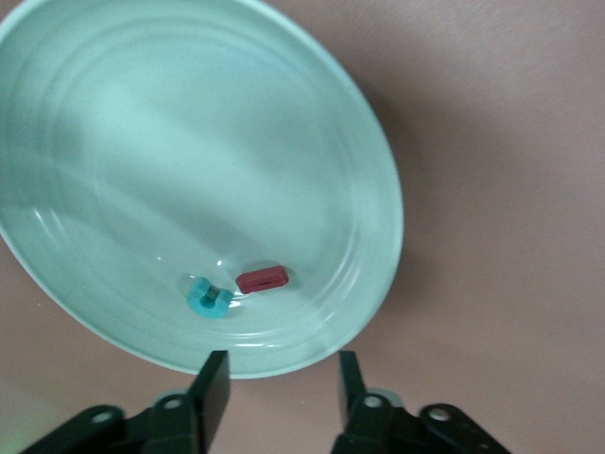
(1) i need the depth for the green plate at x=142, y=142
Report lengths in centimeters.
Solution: 17.6
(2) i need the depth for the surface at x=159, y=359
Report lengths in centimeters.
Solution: 22.0
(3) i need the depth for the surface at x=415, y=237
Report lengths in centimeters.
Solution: 18.4
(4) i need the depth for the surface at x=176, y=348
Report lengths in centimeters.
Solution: 22.1
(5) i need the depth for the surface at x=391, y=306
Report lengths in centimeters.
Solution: 20.7
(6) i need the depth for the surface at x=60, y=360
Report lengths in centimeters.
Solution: 27.4
